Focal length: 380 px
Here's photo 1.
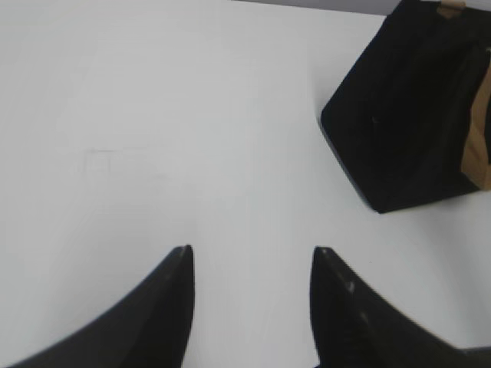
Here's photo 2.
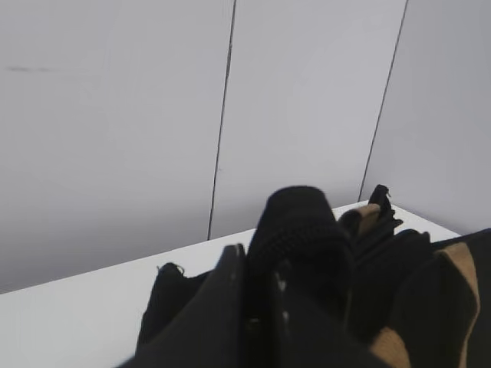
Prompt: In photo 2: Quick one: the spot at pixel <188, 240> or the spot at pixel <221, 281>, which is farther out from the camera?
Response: the spot at pixel <188, 240>

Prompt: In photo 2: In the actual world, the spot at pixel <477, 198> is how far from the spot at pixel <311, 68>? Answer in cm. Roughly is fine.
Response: approximately 39 centimetres

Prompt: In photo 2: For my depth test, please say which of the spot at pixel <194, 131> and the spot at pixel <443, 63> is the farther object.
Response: the spot at pixel <443, 63>

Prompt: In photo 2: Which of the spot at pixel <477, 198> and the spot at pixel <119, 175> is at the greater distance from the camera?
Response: the spot at pixel <477, 198>

